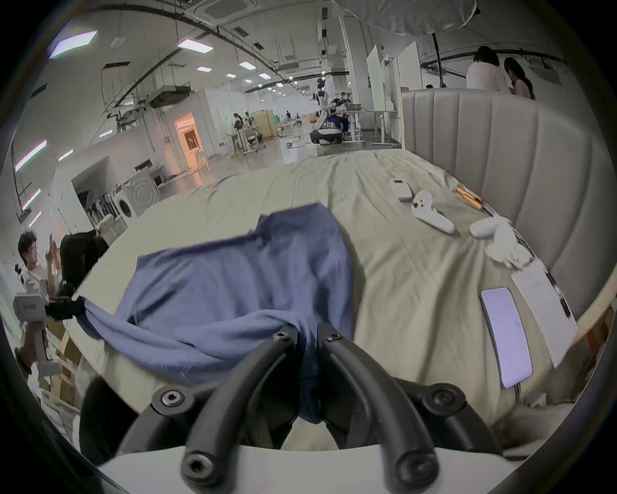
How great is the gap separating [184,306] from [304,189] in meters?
0.49

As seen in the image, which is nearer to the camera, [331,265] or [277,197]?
[331,265]

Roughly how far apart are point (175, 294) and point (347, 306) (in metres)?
0.36

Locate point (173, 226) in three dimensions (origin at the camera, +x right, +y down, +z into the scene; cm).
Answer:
(-56.4, -8.5, 62.2)

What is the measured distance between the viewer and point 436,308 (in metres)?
0.21

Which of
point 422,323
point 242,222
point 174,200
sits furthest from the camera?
point 174,200

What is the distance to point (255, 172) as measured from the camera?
0.93 m

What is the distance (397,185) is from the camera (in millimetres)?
506

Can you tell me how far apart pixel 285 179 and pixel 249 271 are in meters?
0.50

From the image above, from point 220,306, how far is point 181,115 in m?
8.50

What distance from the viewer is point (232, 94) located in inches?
201.06

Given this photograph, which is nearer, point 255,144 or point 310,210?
point 310,210

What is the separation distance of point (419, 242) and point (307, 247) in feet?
0.76

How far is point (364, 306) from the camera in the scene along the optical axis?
10.01 inches

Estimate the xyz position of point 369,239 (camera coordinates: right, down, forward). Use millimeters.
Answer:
(124, -15, 361)

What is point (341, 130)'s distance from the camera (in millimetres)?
3421

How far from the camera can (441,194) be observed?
449 millimetres

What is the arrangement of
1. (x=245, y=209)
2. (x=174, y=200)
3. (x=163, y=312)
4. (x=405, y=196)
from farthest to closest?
(x=174, y=200)
(x=245, y=209)
(x=405, y=196)
(x=163, y=312)

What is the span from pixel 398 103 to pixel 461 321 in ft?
12.25

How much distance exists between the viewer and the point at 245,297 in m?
0.30

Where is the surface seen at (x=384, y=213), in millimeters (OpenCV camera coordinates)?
(186, -82, 420)

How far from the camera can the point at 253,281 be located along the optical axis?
12.69 inches

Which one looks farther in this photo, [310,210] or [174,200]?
[174,200]
